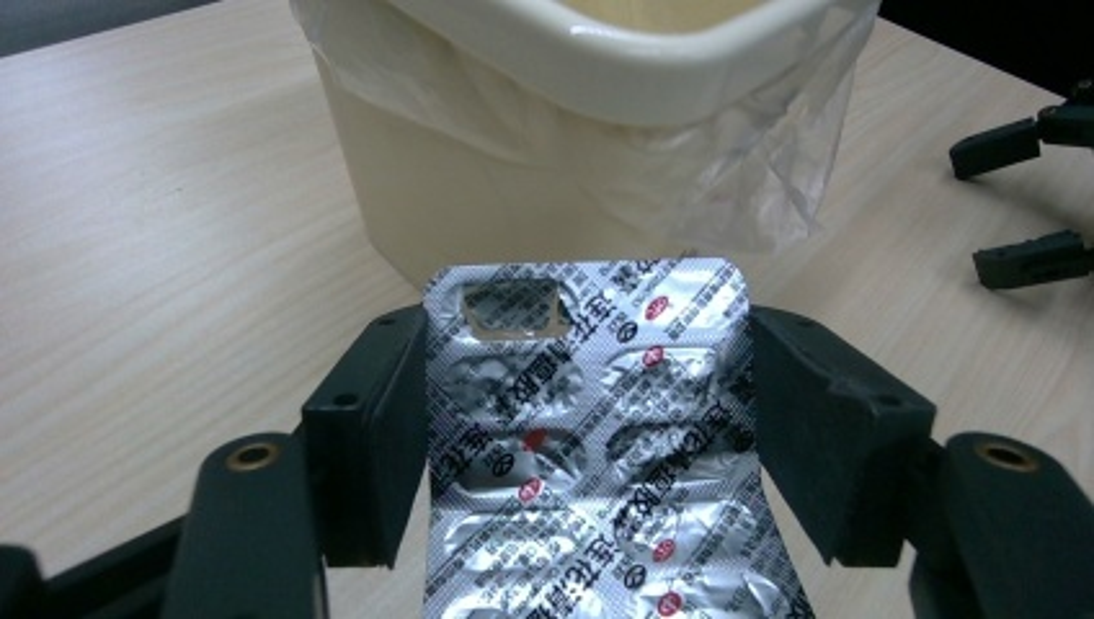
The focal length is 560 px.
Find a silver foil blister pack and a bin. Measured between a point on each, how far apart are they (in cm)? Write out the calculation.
Silver foil blister pack: pixel (602, 522), depth ~ 8.9 cm
Bin: pixel (571, 130), depth ~ 12.4 cm
Difference in the image plane ~ 7.4 cm
Depth difference = 12.4 - 8.9 = 3.5 cm
Total distance = sqrt(difference in the image plane**2 + depth difference**2) = sqrt(7.4**2 + 3.5**2) = 8.2 cm
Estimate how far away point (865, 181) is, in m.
0.332
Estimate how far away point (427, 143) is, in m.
0.168
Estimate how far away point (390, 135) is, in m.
0.180
